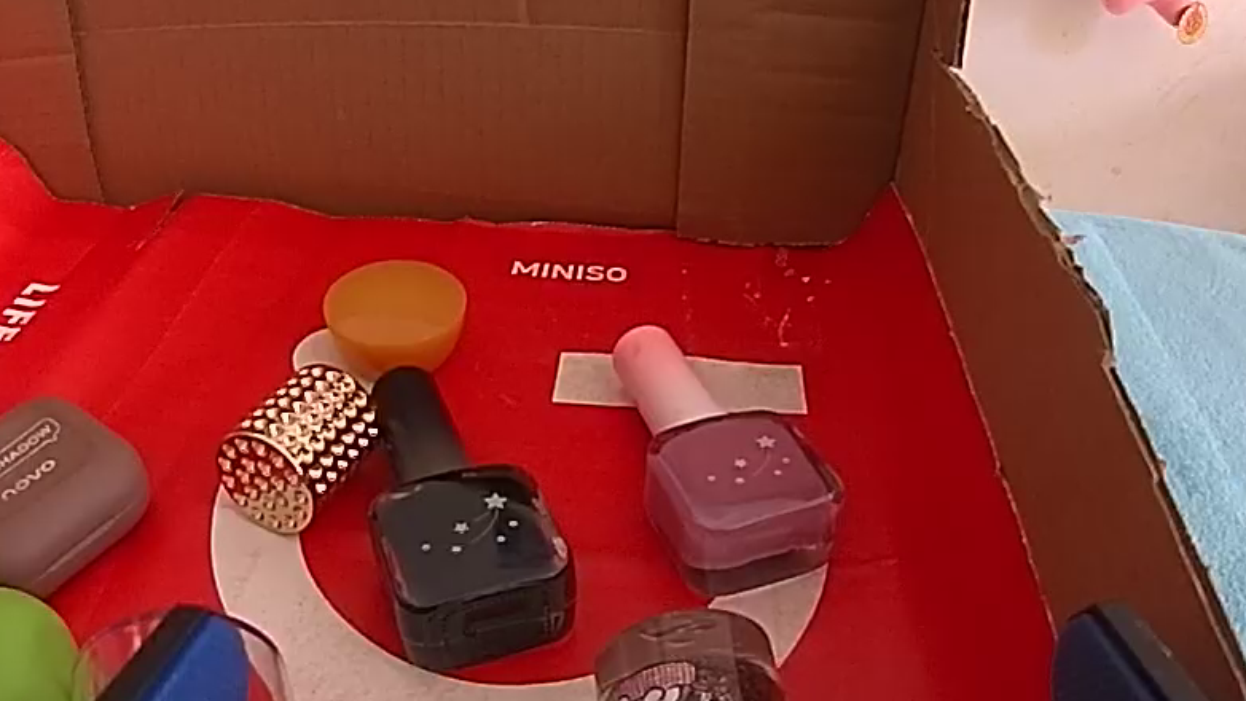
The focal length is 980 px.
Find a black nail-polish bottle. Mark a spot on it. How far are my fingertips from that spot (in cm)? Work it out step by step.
Where the fingertips would meet: pixel (654, 601), depth ≈ 12.9 cm
Black nail-polish bottle: pixel (470, 547), depth ≈ 17.4 cm
Forward = object depth − fingertip depth = 17.4 − 12.9 = 4.5 cm
Right of the fingertips ≈ -3.3 cm
Down from the fingertips ≈ 0.3 cm
Straight-line distance = √(forward² + right² + down²) = √(4.5² + (-3.3)² + 0.3²) = 5.6 cm
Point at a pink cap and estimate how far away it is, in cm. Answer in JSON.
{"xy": [657, 373], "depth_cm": 23.2}
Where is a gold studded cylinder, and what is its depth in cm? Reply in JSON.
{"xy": [311, 432], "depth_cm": 19.5}
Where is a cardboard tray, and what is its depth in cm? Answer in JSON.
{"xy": [692, 21], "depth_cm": 27.4}
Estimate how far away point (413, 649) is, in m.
0.17
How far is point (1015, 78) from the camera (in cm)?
111.4
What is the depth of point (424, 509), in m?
0.18
